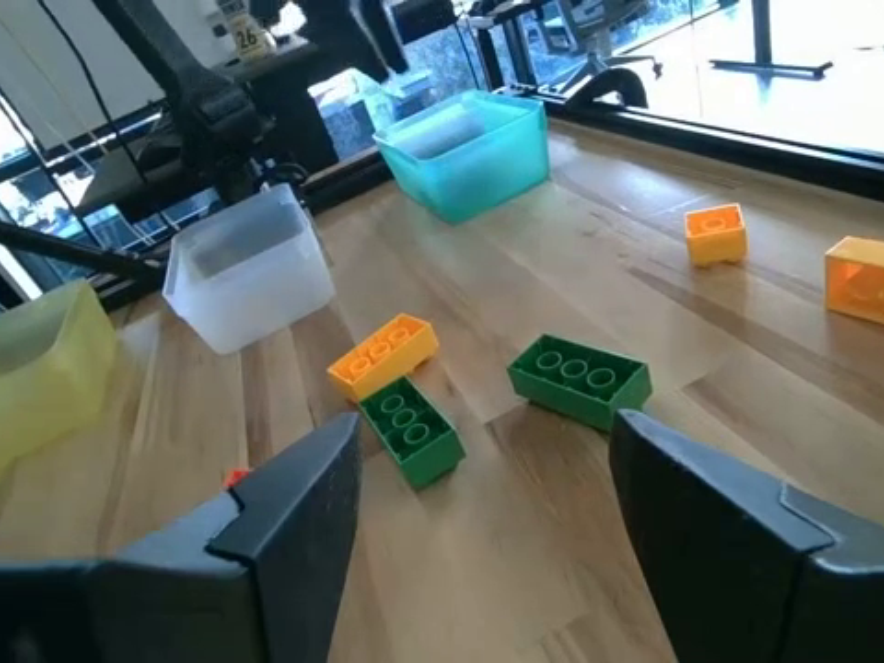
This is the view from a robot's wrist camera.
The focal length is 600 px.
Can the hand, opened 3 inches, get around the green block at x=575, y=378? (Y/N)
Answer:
Y.
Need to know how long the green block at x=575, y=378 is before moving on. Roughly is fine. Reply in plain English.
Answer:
Probably 3 inches.
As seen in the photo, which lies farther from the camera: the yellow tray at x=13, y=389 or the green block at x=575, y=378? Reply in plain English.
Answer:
The farther one is the yellow tray.
